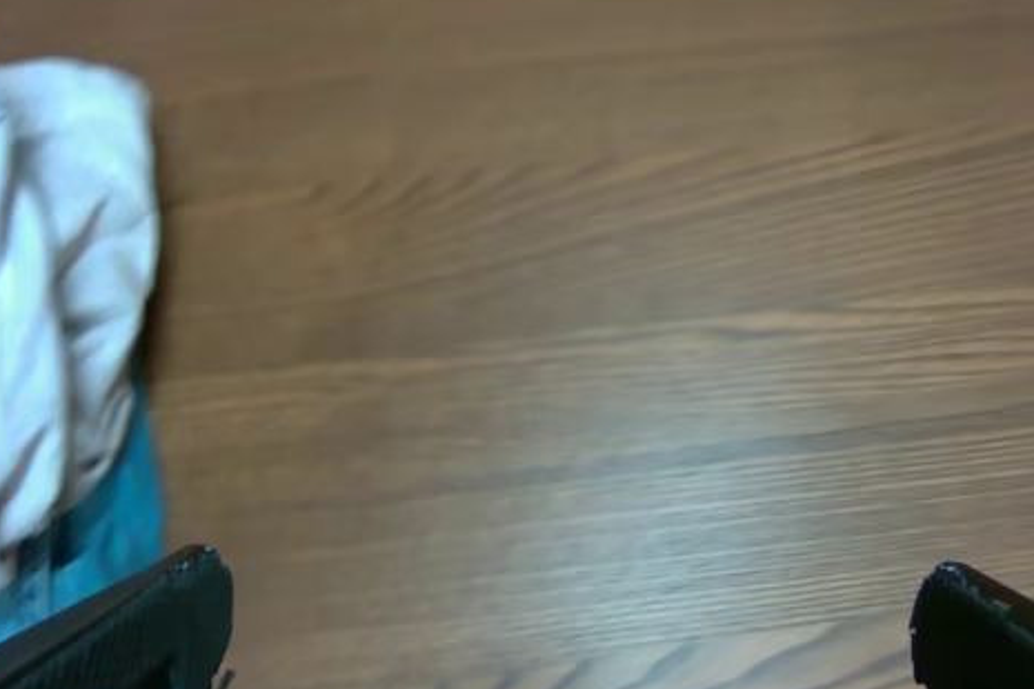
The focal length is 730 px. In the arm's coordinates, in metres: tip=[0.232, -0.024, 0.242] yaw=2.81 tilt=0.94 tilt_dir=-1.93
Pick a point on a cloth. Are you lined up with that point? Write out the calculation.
Cloth: pixel (10, 201)
Going straight down, the gripper lands at: (552, 672)
Error right in the image: about -0.253 m
Error up in the image: about 0.187 m
Image right, in the arm's axes = (cos(yaw), sin(yaw)) = (cos(2.81), sin(2.81)) = (-0.946, 0.326)
Image up, in the arm's axes = (-sin(yaw), cos(yaw)) = (-0.326, -0.946)
Move = error right * image right + error up * image up = -0.253 * (-0.946, 0.326) + 0.187 * (-0.326, -0.946) = (0.178, -0.259) m
Goal = tip + move = (0.232, -0.024) + (0.178, -0.259) = (0.410, -0.283) m
Distance to move = sqrt(0.178^2 + (-0.259)^2) = 0.314 m
Lined up (within 0.02 m)? 0.314 >= 0.02, so no
